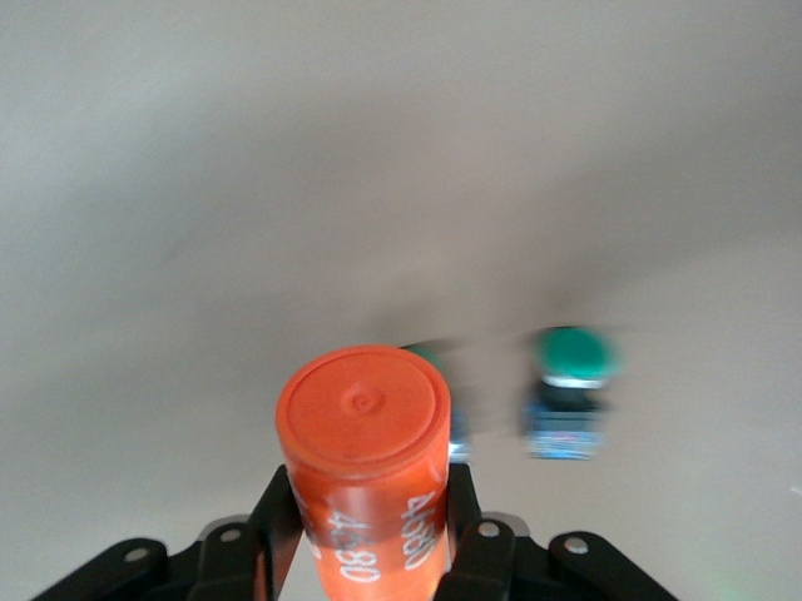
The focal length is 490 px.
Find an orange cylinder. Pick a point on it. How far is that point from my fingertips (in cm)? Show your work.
Where the fingertips would meet: at (374, 489), depth ≈ 16.4 cm
Orange cylinder: at (364, 413), depth ≈ 12.3 cm
Ahead = object depth - fingertip depth = 12.3 - 16.4 = -4.1 cm
Right of the fingertips ≈ 0.0 cm
Down from the fingertips ≈ -3.5 cm
Distance = √(ahead² + right² + down²) = √((-4.1)² + 0.0² + (-3.5)²) = 5.4 cm
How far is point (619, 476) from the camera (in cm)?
33.6
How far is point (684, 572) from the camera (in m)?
0.395
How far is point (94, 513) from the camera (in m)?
0.363
